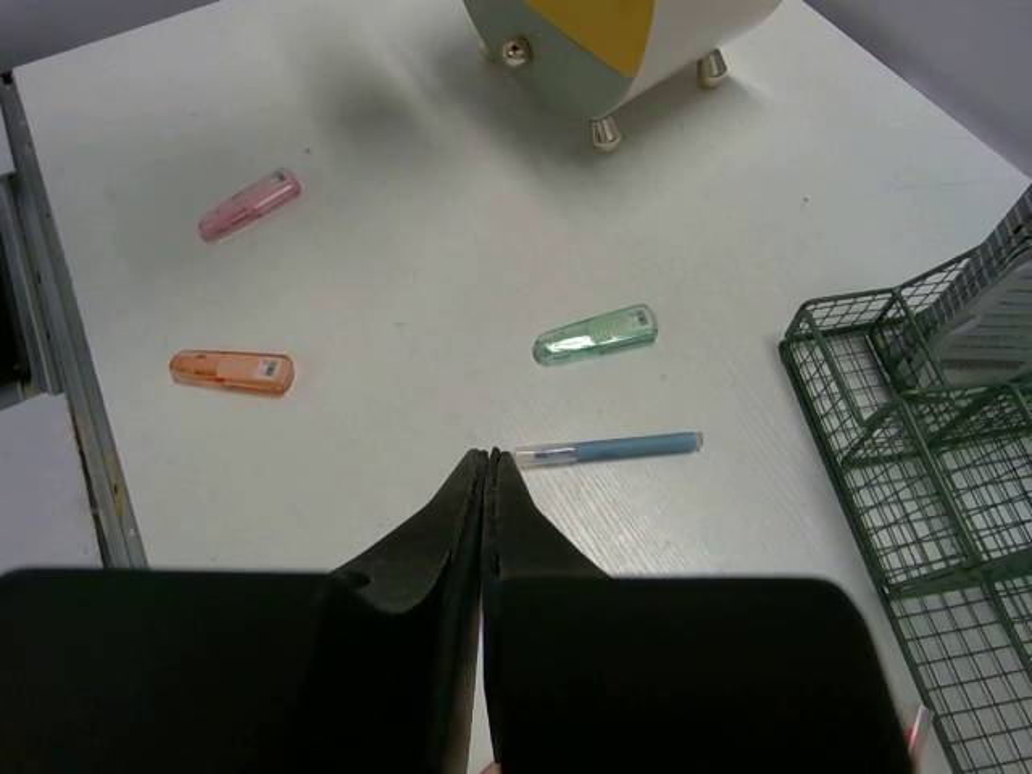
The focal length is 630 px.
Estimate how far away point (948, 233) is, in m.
0.475
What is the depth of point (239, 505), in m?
0.395
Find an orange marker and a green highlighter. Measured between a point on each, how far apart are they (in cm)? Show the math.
Orange marker: at (255, 371), depth ≈ 42.4 cm
Green highlighter: at (624, 329), depth ≈ 43.1 cm
Difference in the image plane ≈ 25.1 cm
Depth difference = 43.1 - 42.4 = 0.7 cm
Total distance = √(difference in the image plane² + depth difference²) = √(25.1² + 0.7²) = 25.1 cm
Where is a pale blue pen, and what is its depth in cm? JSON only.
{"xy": [542, 455], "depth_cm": 39.6}
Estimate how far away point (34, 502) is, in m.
0.393
